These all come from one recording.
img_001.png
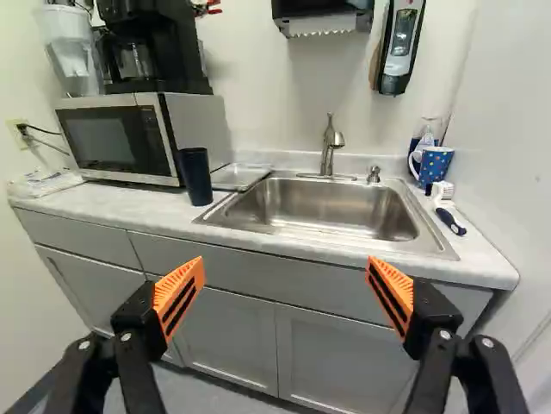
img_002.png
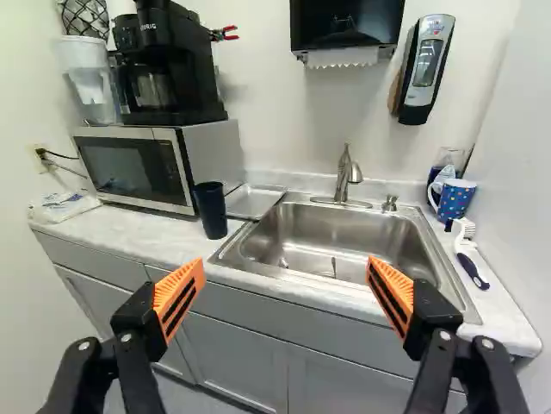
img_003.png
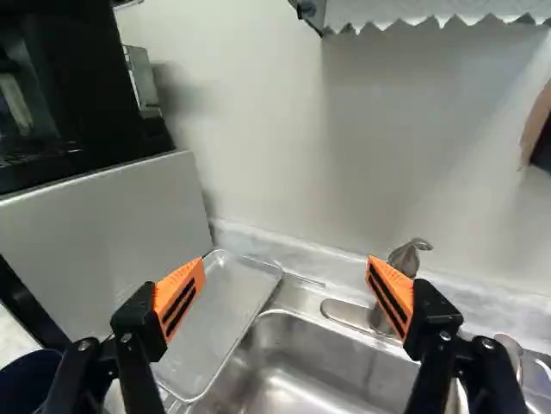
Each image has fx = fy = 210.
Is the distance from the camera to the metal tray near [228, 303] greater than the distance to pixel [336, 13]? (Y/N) Y
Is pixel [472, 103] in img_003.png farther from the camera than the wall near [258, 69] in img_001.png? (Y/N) N
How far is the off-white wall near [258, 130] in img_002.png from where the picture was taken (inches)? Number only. 37.4
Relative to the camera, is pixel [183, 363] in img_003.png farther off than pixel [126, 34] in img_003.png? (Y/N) N
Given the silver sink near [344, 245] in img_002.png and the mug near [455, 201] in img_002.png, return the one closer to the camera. mug
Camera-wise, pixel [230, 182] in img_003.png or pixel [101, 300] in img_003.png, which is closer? pixel [101, 300] in img_003.png
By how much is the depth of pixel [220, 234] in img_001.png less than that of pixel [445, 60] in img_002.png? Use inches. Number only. 3.8
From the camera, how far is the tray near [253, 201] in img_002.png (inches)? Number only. 34.8
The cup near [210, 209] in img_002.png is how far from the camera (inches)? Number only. 23.8
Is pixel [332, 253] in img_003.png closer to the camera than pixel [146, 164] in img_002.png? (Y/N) Y
